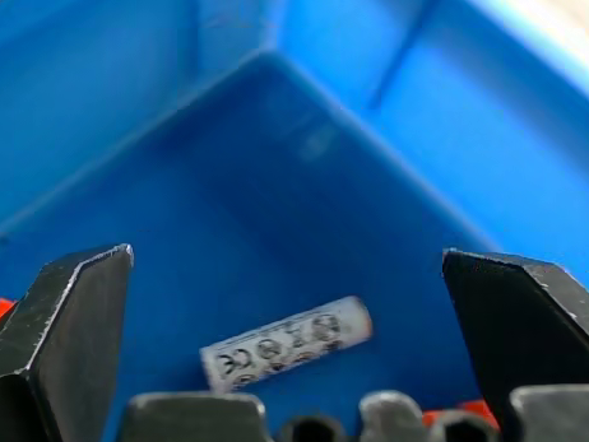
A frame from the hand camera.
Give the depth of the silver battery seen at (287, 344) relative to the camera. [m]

Roughly 0.166 m

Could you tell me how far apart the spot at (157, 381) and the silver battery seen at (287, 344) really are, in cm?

Roughly 4.5 cm

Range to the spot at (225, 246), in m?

Roughly 0.185 m

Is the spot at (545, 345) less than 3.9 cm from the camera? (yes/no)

No

